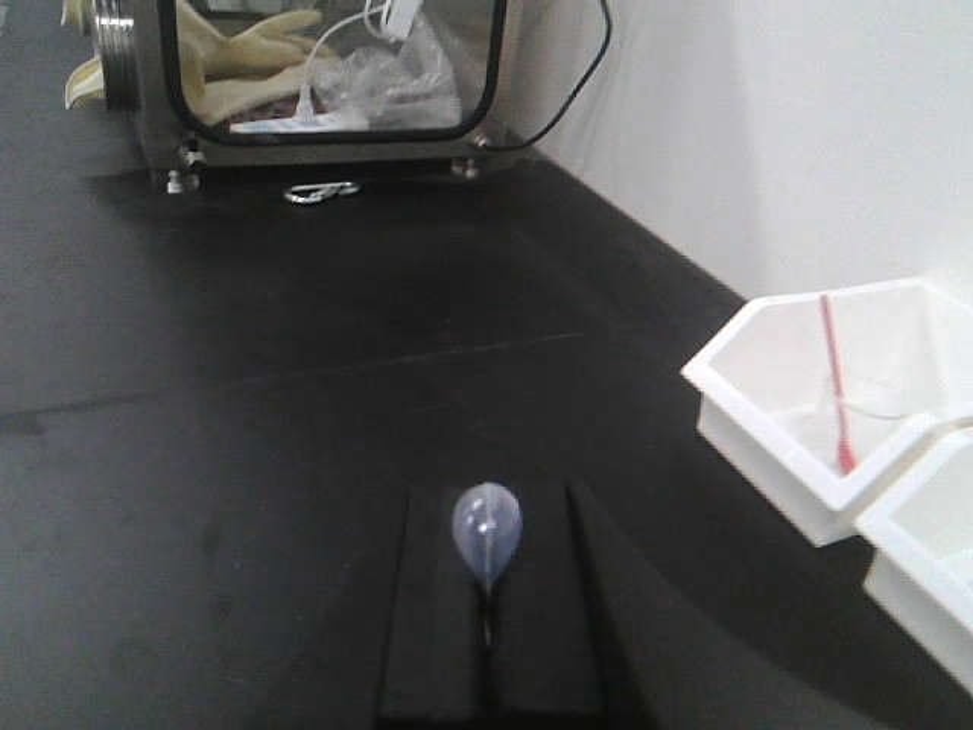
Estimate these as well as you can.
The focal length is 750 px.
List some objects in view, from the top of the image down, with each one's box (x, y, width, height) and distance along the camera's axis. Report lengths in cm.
- metal toaster oven: [65, 0, 455, 192], 94.9 cm
- white cable: [295, 0, 96, 119], 91.3 cm
- beige cloth: [62, 0, 259, 125], 101.0 cm
- clear plastic bag: [313, 14, 149, 115], 93.9 cm
- silver metal carabiner: [283, 181, 77, 24], 89.9 cm
- white plastic bin: [683, 278, 290, 268], 62.8 cm
- red stick: [819, 294, 38, 180], 56.1 cm
- white plastic bin: [857, 429, 116, 265], 46.2 cm

